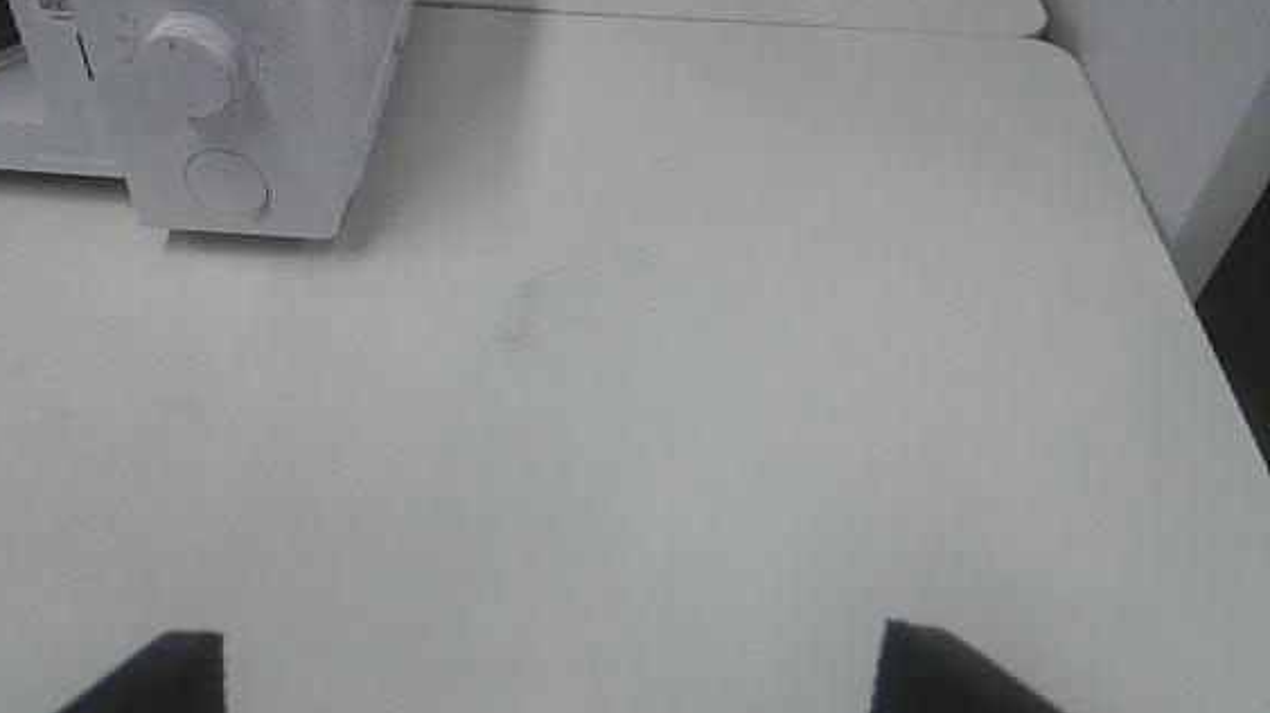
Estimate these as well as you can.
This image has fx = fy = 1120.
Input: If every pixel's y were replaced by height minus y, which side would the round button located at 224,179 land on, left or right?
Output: Left.
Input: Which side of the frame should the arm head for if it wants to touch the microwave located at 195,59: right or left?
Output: Left.
